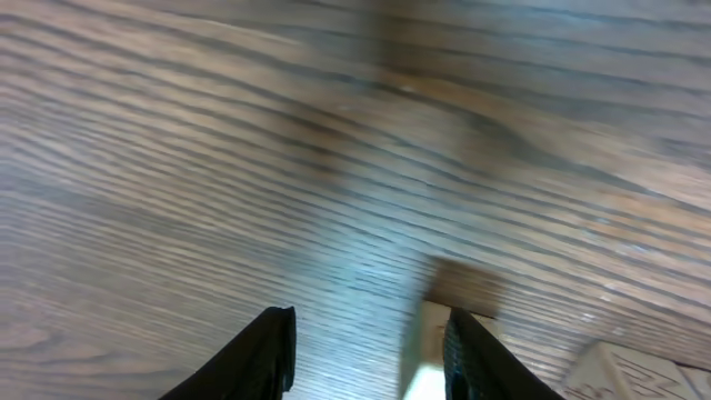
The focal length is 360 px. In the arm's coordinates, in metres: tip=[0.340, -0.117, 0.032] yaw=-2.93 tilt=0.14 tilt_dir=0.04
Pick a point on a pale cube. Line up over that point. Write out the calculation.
Pale cube: pixel (424, 361)
Where the gripper would land: (369, 250)
Offset right in the image ≈ 0.021 m
Offset up in the image ≈ -0.021 m
Image right, in the arm's axes = (cos(yaw), sin(yaw)) = (cos(-2.93), sin(-2.93)) = (-0.978, -0.210)
Image up, in the arm's axes = (-sin(yaw), cos(yaw)) = (0.210, -0.978)
Move = offset right × image right + offset up × image up = 0.021 × (-0.978, -0.210) + (-0.021) × (0.210, -0.978) = (-0.025, 0.016) m
Goal = tip + move = (0.340, -0.117) + (-0.025, 0.016) = (0.315, -0.101) m
Length of the move = √((-0.025)² + 0.016²) = 0.030 m
Already lined up (within 0.02 m)? 0.030 ≥ 0.02, so no
